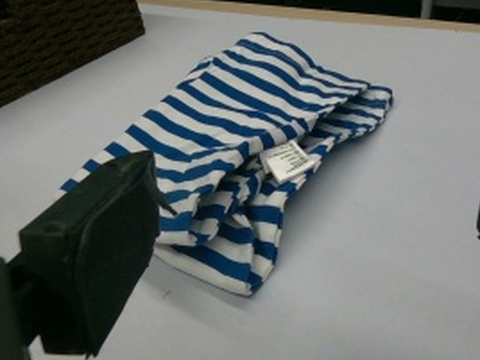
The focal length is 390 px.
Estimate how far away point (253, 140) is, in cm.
21.8
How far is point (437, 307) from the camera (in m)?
0.179
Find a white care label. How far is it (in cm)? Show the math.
Pixel: (285, 160)
Opposite edges: (266, 171), (303, 150)
Span in the image = √((303 - 266)² + (171 - 150)²) = 43 px
True span ≈ 2.6 cm
Depth = focal length · true span / span in the image = 390 · 2.6 / 43 = 23.6 cm
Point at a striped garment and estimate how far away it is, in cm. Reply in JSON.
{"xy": [257, 99], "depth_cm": 29.3}
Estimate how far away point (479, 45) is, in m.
0.391
